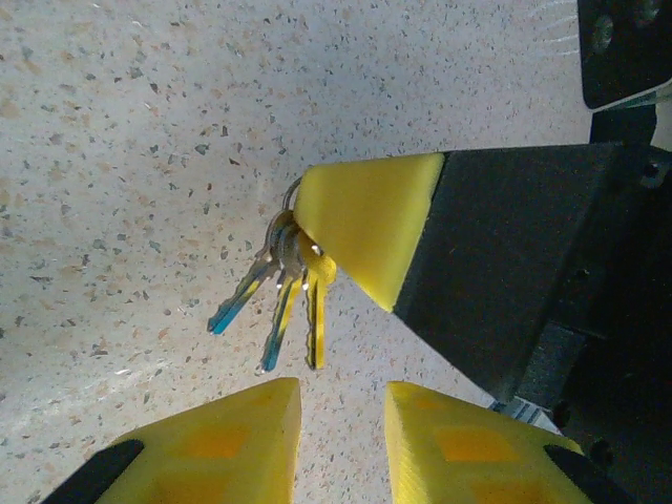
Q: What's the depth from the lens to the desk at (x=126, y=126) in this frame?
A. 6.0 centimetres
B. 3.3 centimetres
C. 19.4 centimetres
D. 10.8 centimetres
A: D.
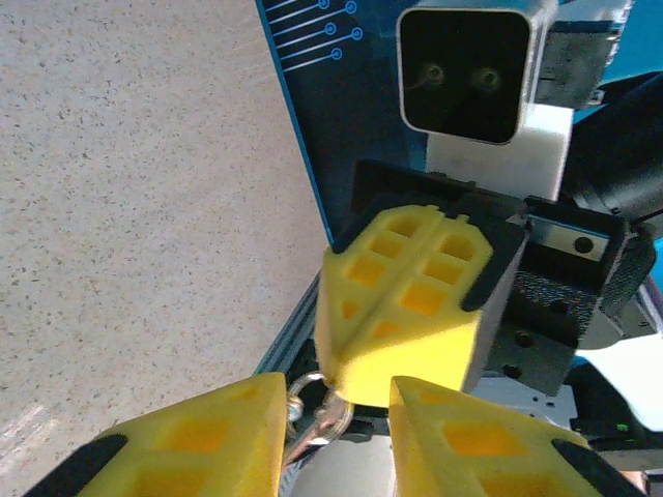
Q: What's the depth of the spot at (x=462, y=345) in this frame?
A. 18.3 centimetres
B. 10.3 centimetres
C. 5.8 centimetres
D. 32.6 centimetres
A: B.
